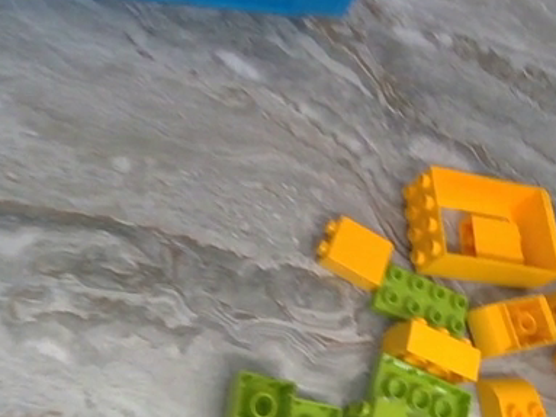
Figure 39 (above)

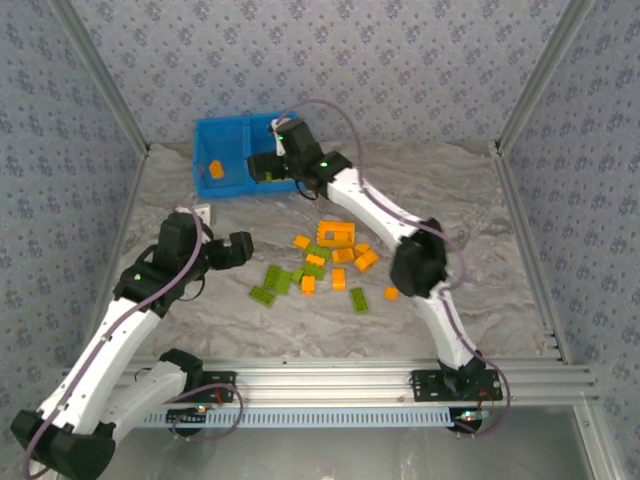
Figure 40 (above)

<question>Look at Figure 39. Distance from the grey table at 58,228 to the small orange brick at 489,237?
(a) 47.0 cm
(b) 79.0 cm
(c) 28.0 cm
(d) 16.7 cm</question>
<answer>c</answer>
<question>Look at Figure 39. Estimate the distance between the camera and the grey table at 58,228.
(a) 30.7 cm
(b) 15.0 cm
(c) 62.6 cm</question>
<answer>a</answer>
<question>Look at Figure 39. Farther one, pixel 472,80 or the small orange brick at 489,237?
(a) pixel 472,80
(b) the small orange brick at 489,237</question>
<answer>a</answer>
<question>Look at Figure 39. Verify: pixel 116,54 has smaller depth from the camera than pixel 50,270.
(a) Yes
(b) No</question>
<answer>b</answer>
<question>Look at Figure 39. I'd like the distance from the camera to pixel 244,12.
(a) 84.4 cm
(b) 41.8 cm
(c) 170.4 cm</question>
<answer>b</answer>
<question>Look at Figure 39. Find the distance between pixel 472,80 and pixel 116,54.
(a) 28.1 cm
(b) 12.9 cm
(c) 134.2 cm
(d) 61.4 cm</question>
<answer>a</answer>
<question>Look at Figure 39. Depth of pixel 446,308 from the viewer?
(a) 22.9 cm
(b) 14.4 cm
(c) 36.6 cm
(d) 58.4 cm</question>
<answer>c</answer>
